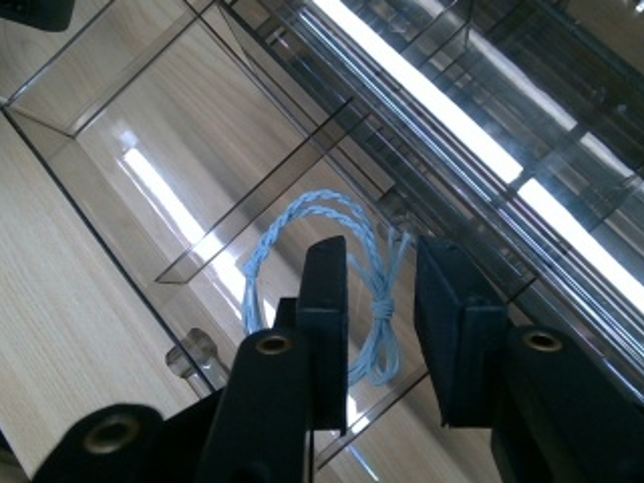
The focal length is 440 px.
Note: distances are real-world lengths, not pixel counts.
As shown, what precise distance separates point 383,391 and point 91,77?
23.5 cm

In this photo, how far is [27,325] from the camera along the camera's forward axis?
23.7 centimetres

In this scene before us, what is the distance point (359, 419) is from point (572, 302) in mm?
111

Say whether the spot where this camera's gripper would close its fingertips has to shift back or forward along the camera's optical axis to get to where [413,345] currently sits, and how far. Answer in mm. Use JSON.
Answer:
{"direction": "forward", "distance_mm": 89}

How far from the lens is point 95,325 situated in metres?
0.230

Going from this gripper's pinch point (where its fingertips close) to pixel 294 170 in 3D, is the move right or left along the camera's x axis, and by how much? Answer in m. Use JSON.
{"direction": "left", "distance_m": 0.028}

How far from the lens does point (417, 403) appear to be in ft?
0.643

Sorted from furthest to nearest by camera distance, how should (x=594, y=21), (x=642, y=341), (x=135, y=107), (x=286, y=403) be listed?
(x=135, y=107) → (x=594, y=21) → (x=642, y=341) → (x=286, y=403)

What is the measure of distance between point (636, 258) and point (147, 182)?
245 millimetres

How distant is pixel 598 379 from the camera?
5.9 cm

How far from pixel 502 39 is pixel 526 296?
13.1 cm

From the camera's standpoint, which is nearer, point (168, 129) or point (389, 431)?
point (389, 431)

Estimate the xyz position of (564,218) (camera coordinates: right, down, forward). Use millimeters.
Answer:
(115, -11, 201)

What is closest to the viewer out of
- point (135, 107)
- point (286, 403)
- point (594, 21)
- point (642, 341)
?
point (286, 403)

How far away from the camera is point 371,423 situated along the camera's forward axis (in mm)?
199

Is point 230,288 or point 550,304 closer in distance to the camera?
point 550,304

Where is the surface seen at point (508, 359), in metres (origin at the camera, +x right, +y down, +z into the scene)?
(0.029, 0.019, 0.067)

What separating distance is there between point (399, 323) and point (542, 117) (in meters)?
0.123

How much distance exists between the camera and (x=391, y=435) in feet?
0.641

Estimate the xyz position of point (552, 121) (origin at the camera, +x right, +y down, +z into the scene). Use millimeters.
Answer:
(113, -59, 209)

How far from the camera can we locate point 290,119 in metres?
0.231

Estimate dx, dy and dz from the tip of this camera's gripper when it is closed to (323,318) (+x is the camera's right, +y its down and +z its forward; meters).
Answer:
(-0.014, 0.007, -0.038)

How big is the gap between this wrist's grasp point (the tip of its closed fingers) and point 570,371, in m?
0.057

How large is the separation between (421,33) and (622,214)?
0.134 metres

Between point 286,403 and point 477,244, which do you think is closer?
point 286,403

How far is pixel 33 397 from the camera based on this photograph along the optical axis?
23.0cm

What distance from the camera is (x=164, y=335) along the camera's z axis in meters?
0.224
